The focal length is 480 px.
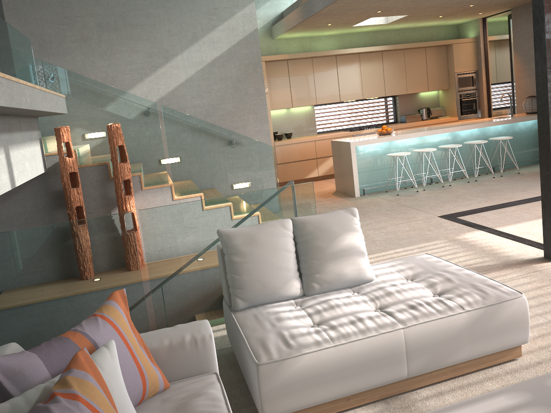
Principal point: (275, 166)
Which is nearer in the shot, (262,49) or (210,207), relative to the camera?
(210,207)

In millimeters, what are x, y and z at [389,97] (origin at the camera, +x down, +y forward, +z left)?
(-1569, 10724, -2579)

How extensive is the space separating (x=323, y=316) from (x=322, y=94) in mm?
7459

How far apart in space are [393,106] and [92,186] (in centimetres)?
746

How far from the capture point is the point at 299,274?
10.2 ft

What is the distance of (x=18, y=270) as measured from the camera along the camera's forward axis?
3.21 m

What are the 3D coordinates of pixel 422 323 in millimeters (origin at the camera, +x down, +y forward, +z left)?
(823, 2493, -771)

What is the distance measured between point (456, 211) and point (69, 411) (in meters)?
5.56

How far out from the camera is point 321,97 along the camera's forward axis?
9.74 m

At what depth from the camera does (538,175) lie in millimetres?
7728

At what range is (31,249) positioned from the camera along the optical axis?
3216mm

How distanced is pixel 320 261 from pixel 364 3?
517 centimetres

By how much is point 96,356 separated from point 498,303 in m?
2.07

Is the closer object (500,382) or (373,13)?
(500,382)

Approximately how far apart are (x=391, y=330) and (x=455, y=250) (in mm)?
2507

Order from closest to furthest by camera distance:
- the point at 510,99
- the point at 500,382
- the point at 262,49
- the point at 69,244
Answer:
the point at 500,382 < the point at 69,244 < the point at 510,99 < the point at 262,49

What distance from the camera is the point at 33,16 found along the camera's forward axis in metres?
6.16

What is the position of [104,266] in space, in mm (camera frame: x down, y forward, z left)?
(705, 3355, 1209)

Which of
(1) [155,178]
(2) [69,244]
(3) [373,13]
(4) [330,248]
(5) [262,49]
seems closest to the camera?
(4) [330,248]

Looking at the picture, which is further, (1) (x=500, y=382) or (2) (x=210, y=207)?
(2) (x=210, y=207)

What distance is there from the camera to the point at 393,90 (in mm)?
10169

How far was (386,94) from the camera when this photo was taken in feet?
33.2

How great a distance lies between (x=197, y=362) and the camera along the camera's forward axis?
2.23 meters
